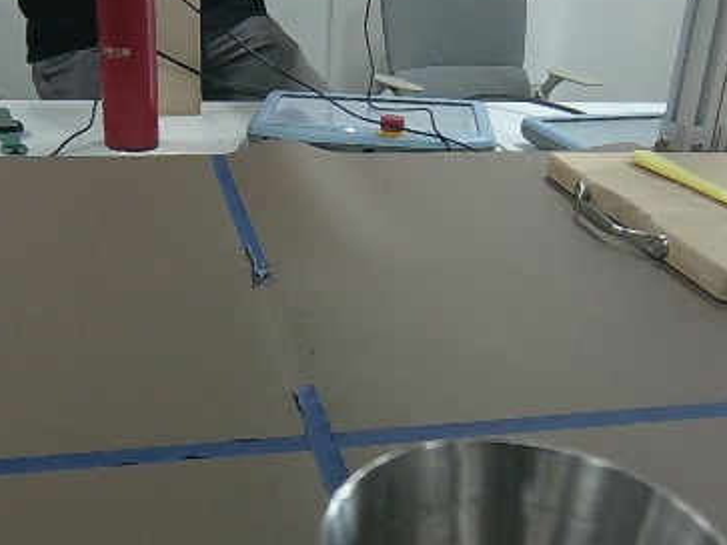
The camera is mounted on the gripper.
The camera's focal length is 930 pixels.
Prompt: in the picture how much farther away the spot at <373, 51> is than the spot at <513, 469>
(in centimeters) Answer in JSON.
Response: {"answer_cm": 250.3}

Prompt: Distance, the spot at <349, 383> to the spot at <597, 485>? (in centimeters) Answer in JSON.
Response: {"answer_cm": 26.6}

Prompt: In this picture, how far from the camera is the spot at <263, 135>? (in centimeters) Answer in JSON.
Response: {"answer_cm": 110.1}

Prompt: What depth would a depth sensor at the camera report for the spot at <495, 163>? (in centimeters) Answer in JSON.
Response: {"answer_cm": 72.1}

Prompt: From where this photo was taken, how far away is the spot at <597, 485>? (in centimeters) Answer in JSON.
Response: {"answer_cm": 12.1}

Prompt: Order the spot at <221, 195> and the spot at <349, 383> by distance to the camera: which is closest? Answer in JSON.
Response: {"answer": "spot at <349, 383>"}

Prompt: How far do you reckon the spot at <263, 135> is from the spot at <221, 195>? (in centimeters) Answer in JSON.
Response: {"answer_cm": 50.1}

